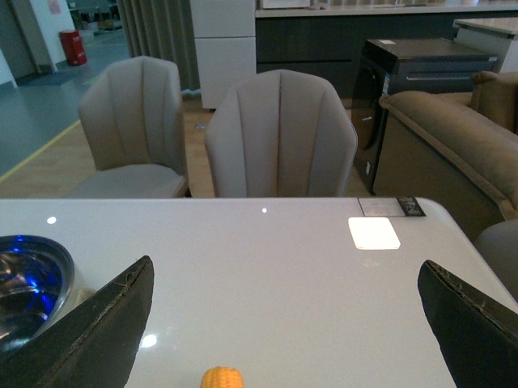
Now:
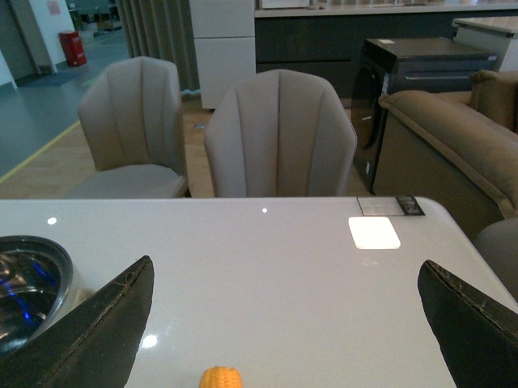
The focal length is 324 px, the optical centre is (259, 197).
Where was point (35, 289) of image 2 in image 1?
[36, 289]
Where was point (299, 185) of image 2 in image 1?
[299, 185]
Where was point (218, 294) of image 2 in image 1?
[219, 294]
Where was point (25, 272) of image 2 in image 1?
[26, 272]
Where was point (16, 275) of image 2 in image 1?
[17, 274]
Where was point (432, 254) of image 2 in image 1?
[433, 254]
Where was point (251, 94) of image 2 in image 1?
[252, 94]
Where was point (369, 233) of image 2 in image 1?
[369, 233]
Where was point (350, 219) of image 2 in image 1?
[350, 220]
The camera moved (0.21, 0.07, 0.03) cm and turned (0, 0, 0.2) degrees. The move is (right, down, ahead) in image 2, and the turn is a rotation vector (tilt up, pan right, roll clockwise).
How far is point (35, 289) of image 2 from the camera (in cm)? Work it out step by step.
Same point in image 1: (36, 289)
Lens distortion: small
Without the rotation = (36, 289) rotated by (0, 0, -0.2) degrees = (36, 290)
Parallax in x = 36 − 35 = 1 px, too small to triangulate
Estimated depth ≈ 44.4 cm
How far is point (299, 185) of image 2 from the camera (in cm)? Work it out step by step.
Same point in image 1: (299, 185)
Lens distortion: small
Without the rotation = (299, 185) rotated by (0, 0, -0.2) degrees = (299, 185)
Parallax in x = 299 − 299 = 0 px, too small to triangulate
Estimated depth ≈ 110.3 cm
